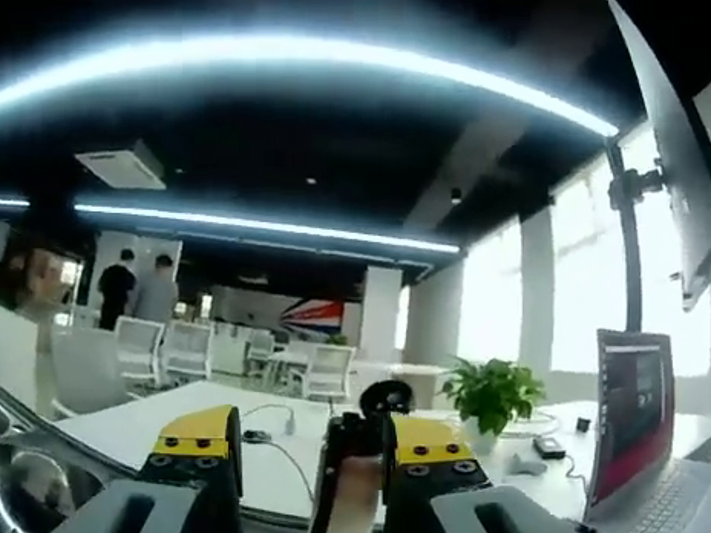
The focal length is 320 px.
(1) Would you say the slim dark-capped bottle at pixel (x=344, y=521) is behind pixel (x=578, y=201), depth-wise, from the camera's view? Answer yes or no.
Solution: no
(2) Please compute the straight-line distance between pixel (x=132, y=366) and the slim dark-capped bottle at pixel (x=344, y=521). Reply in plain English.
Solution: The actual distance between pixel (x=132, y=366) and the slim dark-capped bottle at pixel (x=344, y=521) is close to 2.60 m.
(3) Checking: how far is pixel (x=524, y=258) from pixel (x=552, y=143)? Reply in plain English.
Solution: The segment joining pixel (x=524, y=258) and pixel (x=552, y=143) has a length of 1.46 m.
